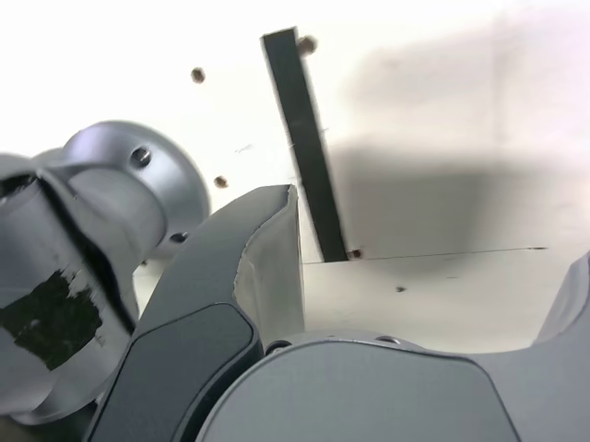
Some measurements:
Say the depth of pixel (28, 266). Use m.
0.142 m.
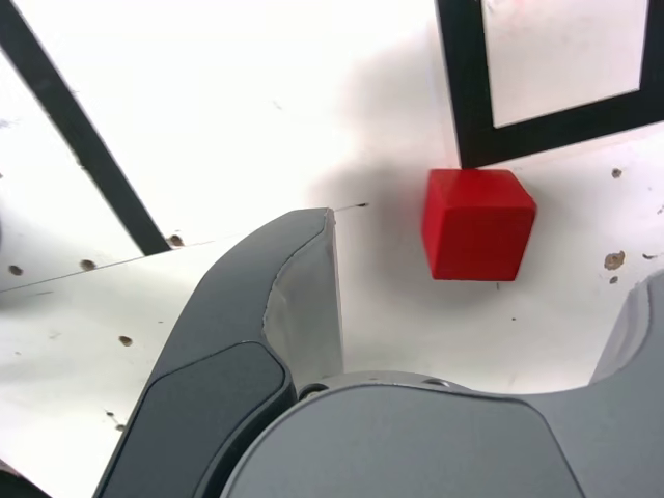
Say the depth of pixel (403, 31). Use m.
0.170 m.
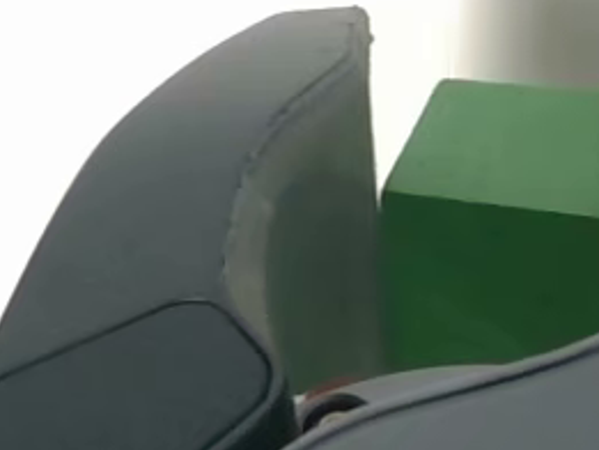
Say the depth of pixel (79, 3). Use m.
0.243 m.
